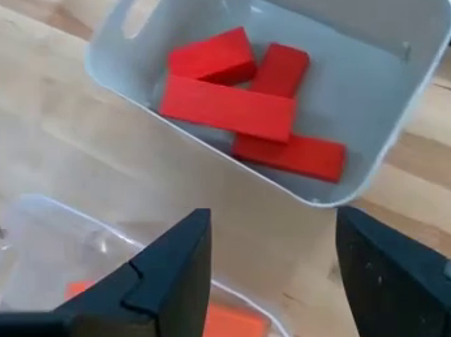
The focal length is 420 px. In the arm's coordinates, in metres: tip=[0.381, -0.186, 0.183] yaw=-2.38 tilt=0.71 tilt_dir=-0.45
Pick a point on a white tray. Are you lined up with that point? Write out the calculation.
White tray: pixel (426, 7)
Spot straight below the gripper: (336, 260)
Error right in the picture ≈ 0.066 m
Error up in the picture ≈ 0.142 m
Picture right, in the arm's axes = (cos(yaw), sin(yaw)) = (cos(-2.38), sin(-2.38)) = (-0.724, -0.690)
Picture up, in the arm's axes = (-sin(yaw), cos(yaw)) = (0.690, -0.724)
Move = error right × picture right + error up × picture up = 0.066 × (-0.724, -0.690) + 0.142 × (0.690, -0.724) = (0.050, -0.148) m
Target = tip + move = (0.381, -0.186) + (0.050, -0.148) = (0.431, -0.334) m
Distance to move = √(0.050² + (-0.148)²) = 0.156 m
Lined up (within 0.02 m)? 0.156 ≥ 0.02, so no
